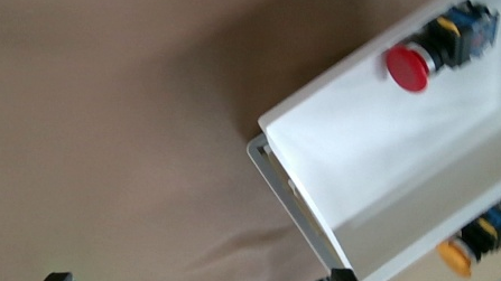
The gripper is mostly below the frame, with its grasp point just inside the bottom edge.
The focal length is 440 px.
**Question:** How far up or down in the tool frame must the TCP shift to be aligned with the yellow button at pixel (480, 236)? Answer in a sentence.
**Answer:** The up/down move of the end effector in its own frame that lines it up with the yellow button at pixel (480, 236) is 2.8 in down.

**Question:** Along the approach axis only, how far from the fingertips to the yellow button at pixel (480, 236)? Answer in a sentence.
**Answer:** In the gripper's forward direction, the gap from the tips to the yellow button at pixel (480, 236) measures 9.0 in.

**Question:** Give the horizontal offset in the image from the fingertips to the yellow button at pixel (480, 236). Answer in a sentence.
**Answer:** With respect to the gripper tips, the lateral displacement of the yellow button at pixel (480, 236) is 9.4 in right.

